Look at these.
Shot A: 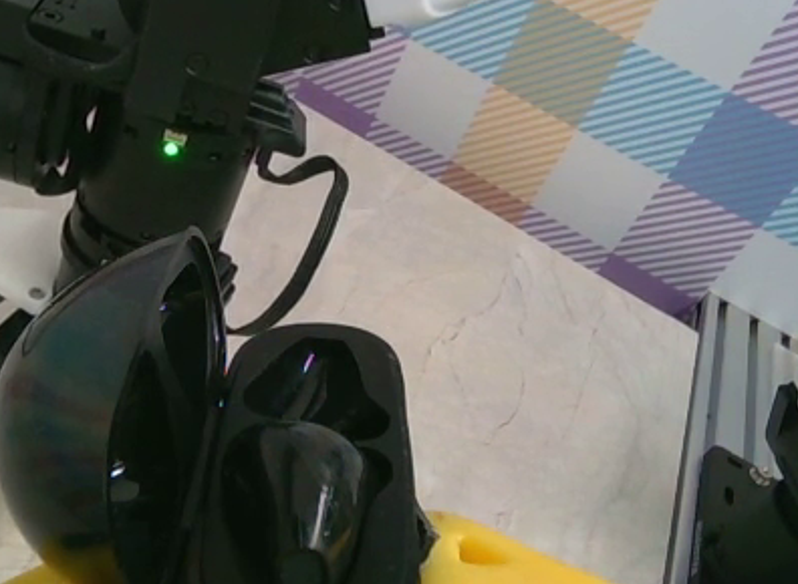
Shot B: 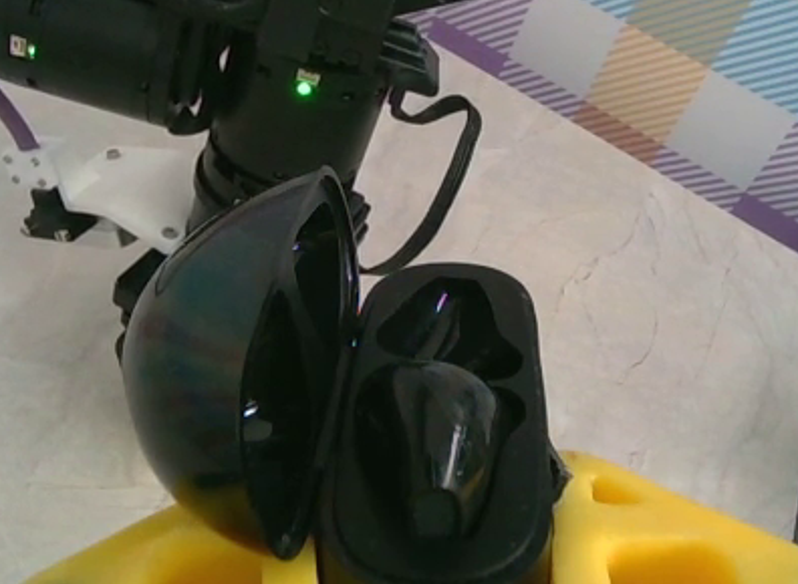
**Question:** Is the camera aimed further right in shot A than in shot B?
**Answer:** yes

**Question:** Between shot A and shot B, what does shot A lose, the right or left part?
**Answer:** left

